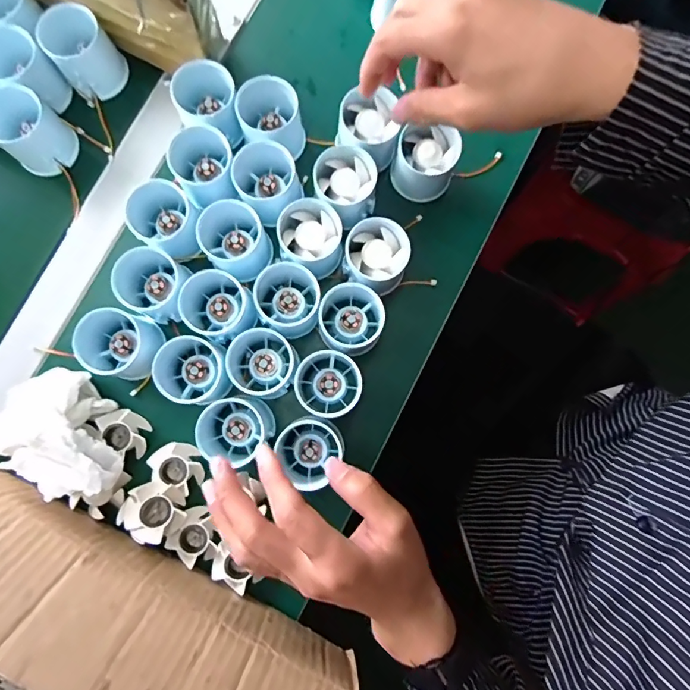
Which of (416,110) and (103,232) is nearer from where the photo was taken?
(416,110)

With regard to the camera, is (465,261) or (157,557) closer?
(157,557)

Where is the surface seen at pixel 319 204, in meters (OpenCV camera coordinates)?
(-0.021, -0.114, 0.372)

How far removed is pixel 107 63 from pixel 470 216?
360 mm

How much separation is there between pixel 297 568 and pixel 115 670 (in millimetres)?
124

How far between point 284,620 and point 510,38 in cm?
42.8

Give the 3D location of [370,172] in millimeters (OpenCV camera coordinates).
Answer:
(21, -145, 383)

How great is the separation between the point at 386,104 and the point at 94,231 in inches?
11.30

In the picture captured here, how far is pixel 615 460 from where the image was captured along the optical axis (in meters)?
0.48

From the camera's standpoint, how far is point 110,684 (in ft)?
0.90

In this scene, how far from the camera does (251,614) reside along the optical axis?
347 millimetres

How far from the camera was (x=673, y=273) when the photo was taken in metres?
0.72

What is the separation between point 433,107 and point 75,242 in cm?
33.2

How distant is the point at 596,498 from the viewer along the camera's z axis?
0.45 meters

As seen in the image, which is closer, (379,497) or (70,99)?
(379,497)

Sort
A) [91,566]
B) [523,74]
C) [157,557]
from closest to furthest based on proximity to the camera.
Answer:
1. [523,74]
2. [91,566]
3. [157,557]

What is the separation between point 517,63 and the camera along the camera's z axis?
0.26 metres

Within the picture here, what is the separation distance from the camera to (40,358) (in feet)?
1.32

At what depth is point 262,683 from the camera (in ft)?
0.99

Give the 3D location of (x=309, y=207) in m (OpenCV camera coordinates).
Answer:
(-0.029, -0.113, 0.375)

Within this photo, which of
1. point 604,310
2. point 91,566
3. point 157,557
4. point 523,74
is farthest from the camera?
point 604,310

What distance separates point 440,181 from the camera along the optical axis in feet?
1.28

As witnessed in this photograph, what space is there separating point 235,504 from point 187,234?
22.6cm
